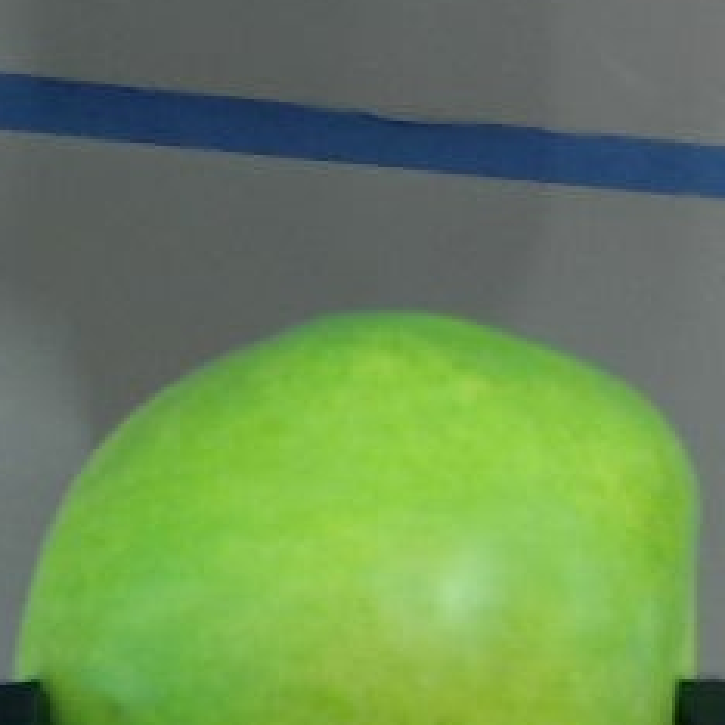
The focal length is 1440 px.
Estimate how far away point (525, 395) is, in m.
0.16
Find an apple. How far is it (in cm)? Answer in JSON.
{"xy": [357, 642], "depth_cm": 13.9}
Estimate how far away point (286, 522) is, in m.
0.15
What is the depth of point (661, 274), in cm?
27.1
